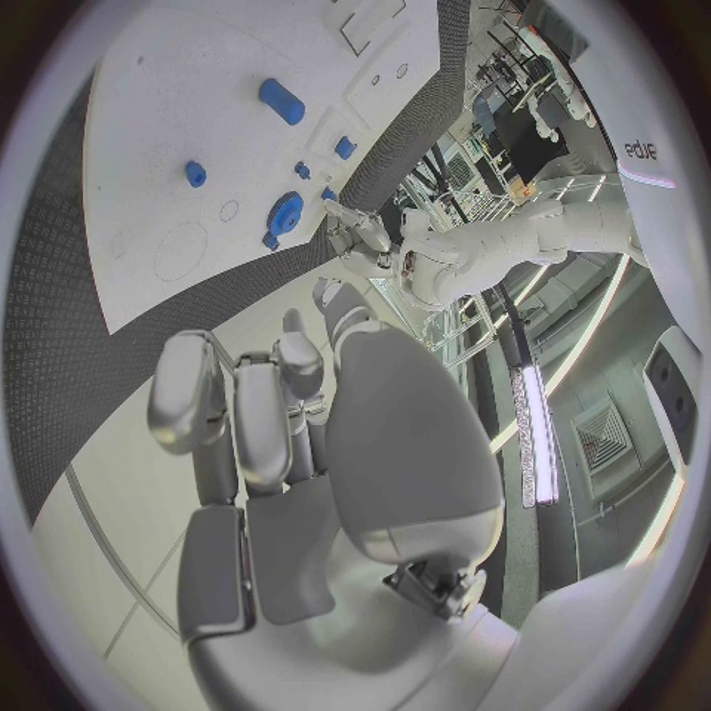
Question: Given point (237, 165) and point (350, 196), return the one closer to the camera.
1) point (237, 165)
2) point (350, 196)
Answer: 1)

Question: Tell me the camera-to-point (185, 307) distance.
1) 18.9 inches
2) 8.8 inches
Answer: 2)

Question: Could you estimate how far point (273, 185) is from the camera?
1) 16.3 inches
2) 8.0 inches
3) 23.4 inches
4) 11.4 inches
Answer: 2)

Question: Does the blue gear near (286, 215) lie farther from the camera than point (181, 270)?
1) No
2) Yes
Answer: 2)

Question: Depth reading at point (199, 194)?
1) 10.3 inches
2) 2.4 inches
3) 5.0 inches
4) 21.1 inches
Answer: 3)

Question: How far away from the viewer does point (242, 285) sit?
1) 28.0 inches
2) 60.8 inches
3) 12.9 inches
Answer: 3)

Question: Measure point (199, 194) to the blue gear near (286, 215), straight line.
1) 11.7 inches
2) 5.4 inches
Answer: 2)

